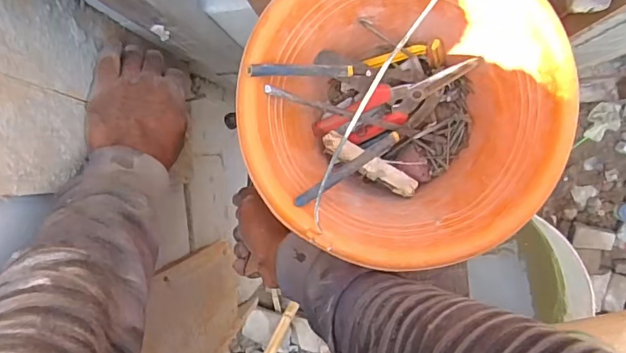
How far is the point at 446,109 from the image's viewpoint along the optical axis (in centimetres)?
49.9

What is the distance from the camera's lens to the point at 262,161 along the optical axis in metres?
0.377

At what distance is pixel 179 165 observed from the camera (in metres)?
0.672

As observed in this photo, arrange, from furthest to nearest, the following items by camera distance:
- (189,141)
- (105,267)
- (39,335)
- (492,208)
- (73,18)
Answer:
(189,141) > (73,18) > (492,208) > (105,267) > (39,335)

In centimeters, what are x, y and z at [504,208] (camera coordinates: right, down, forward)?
(14.9, 2.5, 36.0)

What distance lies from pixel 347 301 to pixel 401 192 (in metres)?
0.129

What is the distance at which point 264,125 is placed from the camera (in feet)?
1.286

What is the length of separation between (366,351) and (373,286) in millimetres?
54

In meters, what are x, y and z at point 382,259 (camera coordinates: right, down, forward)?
(0.055, 0.065, 0.366)

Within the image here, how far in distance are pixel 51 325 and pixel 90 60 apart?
27.8 cm

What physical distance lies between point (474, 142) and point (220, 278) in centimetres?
49.6

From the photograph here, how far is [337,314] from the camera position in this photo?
409 millimetres

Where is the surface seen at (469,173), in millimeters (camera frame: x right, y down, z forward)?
(151, -3, 449)

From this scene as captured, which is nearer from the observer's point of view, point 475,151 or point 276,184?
point 276,184

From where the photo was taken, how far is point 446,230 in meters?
0.377

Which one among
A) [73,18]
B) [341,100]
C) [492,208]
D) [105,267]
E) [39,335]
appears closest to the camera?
[39,335]

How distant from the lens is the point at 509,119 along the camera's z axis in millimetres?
414

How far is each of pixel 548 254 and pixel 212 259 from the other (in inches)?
90.27

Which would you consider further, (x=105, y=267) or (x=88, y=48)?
(x=88, y=48)

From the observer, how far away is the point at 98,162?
0.394 metres

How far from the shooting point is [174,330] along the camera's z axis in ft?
1.970

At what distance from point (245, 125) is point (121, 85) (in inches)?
6.17

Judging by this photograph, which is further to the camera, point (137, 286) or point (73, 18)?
point (73, 18)
